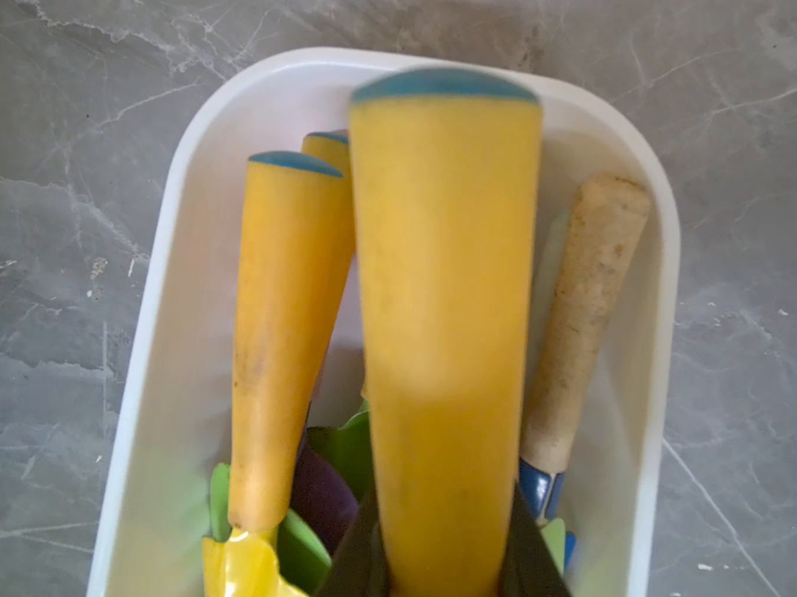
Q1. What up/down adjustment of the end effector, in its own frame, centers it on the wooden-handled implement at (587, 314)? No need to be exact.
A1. 16 mm up.

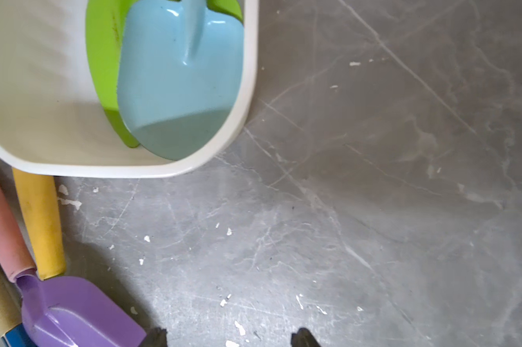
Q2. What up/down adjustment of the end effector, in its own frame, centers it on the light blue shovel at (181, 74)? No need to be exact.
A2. 75 mm up.

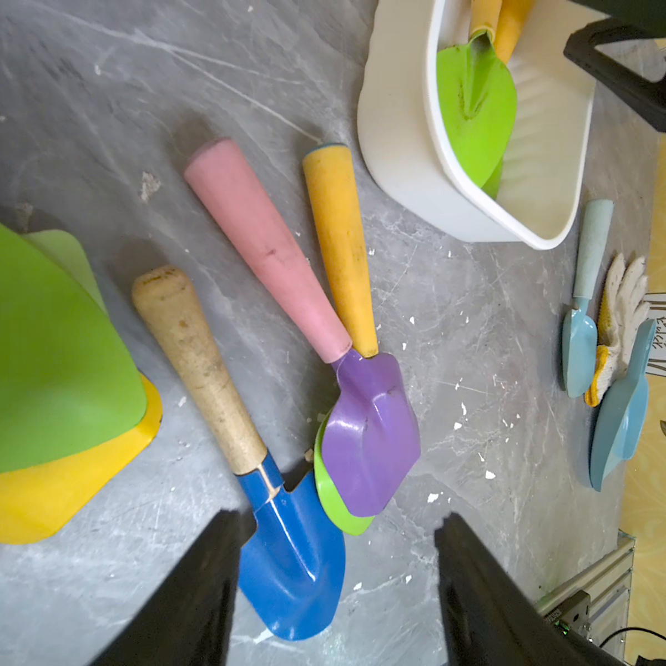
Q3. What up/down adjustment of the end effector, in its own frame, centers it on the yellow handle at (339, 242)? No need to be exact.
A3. 38 mm up.

